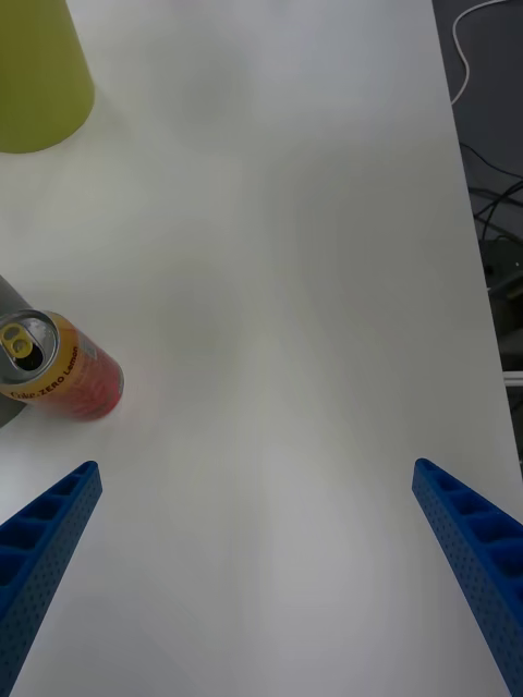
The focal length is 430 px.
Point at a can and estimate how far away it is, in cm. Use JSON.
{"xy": [49, 362], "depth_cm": 28.0}
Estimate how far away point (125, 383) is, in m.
0.40
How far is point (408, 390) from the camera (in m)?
0.40
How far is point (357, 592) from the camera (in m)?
0.34
